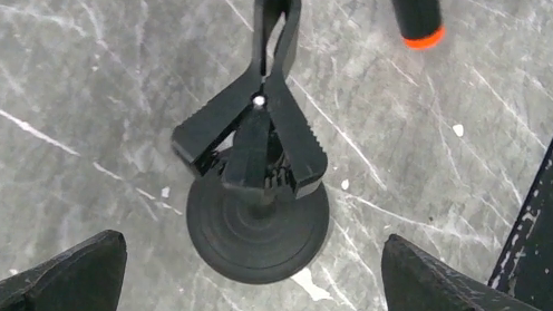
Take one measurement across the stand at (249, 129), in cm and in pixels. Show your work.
Real span ≈ 4.3 cm
Edge pixels: (173, 142), (305, 120)
Span in the image = √((305 − 173)² + (142 − 120)²) = 134 px
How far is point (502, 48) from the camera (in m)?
0.415
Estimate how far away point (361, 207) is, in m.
0.382
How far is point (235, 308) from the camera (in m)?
0.364
